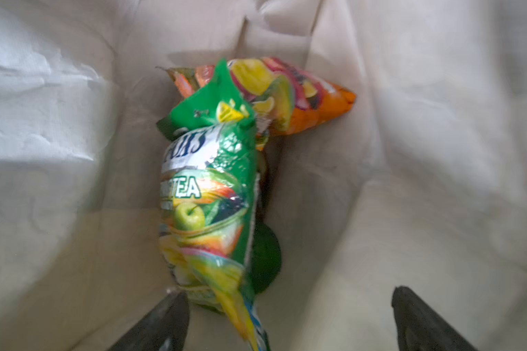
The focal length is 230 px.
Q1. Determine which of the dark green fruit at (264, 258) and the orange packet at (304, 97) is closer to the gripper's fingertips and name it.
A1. dark green fruit

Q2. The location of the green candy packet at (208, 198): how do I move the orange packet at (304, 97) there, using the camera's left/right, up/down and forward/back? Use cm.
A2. 6.0 left; 7.1 down; 4.8 back

